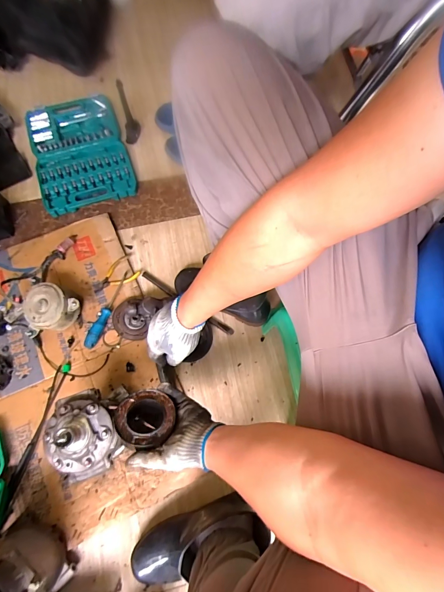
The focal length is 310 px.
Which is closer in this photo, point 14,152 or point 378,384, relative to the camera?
point 378,384

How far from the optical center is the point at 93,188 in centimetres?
86.3

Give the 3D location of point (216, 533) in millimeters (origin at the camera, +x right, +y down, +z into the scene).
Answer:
(-7, 370, 459)

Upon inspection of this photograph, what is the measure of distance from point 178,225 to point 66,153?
1.250 feet

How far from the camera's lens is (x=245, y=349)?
2.355ft

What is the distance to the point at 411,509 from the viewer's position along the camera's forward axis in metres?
0.175

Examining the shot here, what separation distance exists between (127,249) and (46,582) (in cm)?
67.4

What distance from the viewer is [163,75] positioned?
1124mm

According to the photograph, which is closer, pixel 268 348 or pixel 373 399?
pixel 373 399

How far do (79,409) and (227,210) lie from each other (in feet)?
1.341

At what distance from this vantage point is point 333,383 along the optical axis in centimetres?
32.0

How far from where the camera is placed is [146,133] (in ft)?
3.137

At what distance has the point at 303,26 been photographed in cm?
44.2

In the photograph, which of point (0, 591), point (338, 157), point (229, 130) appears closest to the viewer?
point (338, 157)

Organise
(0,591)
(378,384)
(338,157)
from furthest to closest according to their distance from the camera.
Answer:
(0,591), (378,384), (338,157)

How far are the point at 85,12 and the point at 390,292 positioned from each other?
1.218 meters

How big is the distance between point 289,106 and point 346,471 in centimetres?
36.4

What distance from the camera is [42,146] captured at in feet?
2.941

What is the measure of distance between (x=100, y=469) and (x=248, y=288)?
0.409 metres

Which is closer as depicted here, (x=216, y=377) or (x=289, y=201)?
(x=289, y=201)

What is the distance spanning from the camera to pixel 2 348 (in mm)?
708

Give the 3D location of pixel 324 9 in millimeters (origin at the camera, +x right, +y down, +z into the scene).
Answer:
(143, -395, 437)

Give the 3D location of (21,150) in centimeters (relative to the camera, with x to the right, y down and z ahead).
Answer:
(-56.4, -41.0, 90.9)
